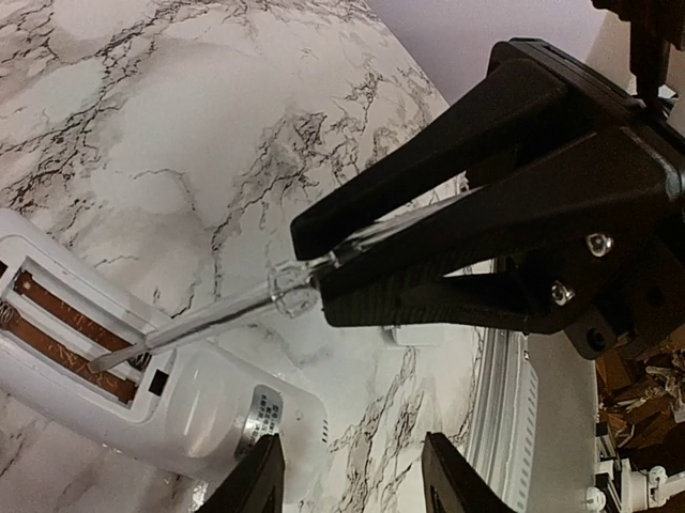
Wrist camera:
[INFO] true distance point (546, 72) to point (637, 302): 69 mm.
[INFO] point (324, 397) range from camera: 151 mm.
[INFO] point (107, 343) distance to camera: 87 mm.
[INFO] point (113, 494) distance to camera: 78 mm.
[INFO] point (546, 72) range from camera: 77 mm.
